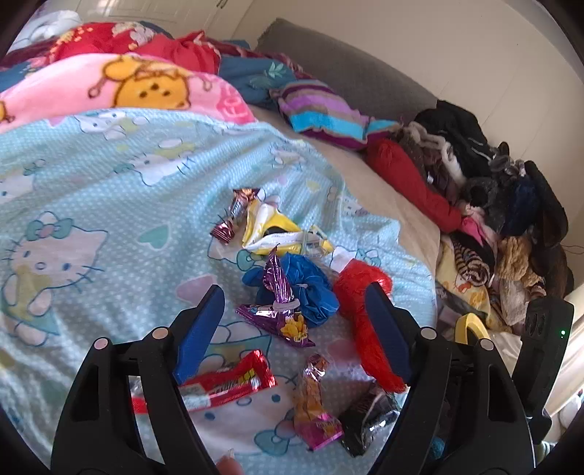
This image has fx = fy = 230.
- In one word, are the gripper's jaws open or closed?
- Open
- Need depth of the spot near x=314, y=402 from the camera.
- The camera is 4.8 inches from the spot near x=314, y=402.
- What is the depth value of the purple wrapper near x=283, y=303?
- 5.8 inches, roughly.
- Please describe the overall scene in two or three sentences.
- A black robotic gripper is positioned over a bed covered with a light blue patterned sheet, on which several colourful wrappers are scattered. Pillows and a pink blanket with a cartoon animal design lie farther back on the bed. A pile of dark and mixed clothing is visible on the right.
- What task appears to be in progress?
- Picking up wrappers from a bed
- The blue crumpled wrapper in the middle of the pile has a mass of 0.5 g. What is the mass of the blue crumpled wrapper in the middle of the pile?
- 0.5 g
